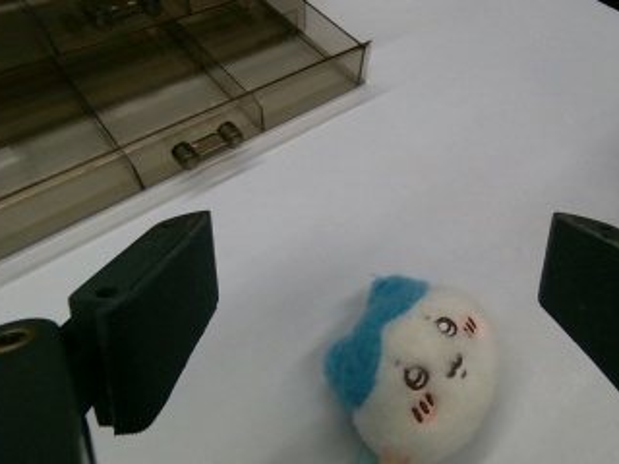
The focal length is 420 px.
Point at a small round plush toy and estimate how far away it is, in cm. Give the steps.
Pixel: (411, 368)
Endpoints: (353, 332), (482, 417)
Apparent size = √((482 − 353)² + (417 − 332)²) = 154 px
True size ≈ 5.0 cm
Distance from the camera = focal length × true size ÷ apparent size = 420 × 5.0 ÷ 154 = 13.6 cm
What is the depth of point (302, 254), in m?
0.196
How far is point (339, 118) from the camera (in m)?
0.252
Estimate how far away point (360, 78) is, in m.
0.266
